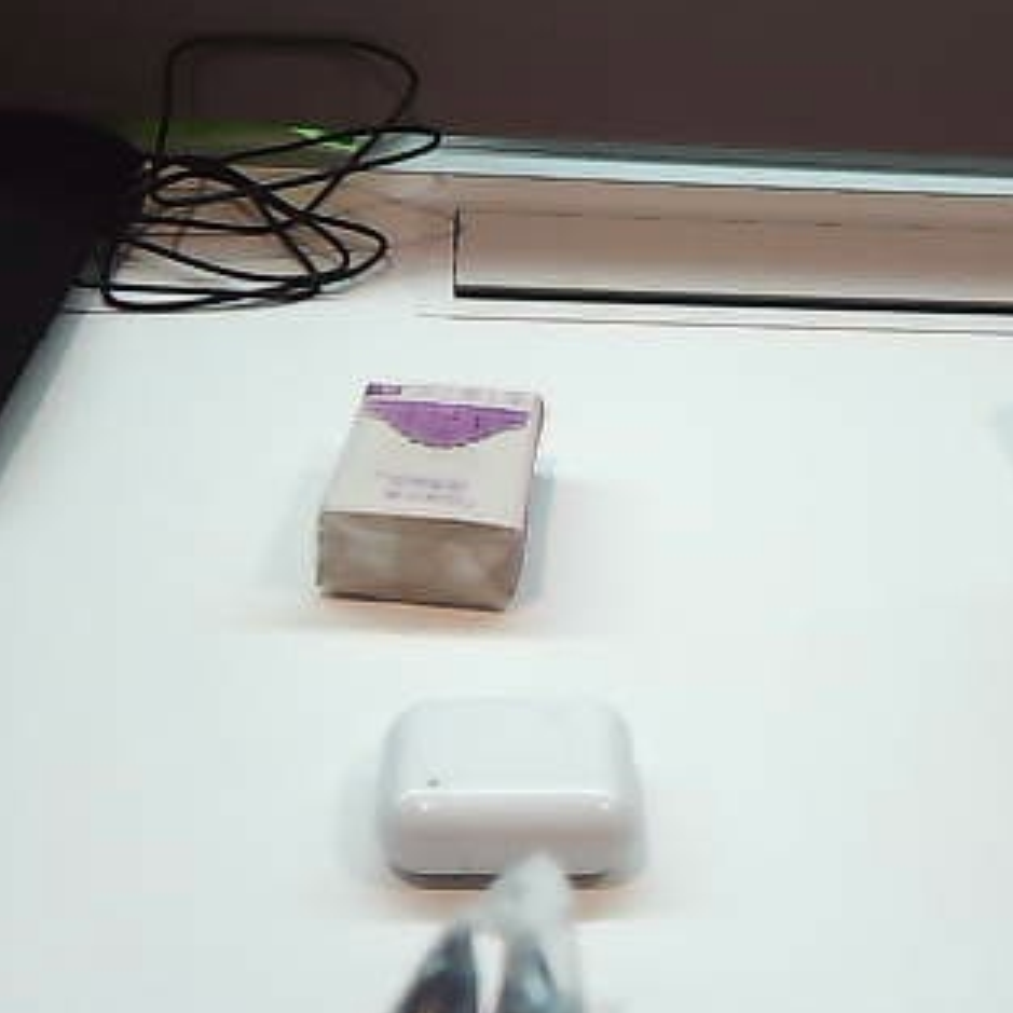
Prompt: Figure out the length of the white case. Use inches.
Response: 2.2 inches

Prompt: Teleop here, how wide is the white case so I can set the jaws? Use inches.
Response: 1.4 inches

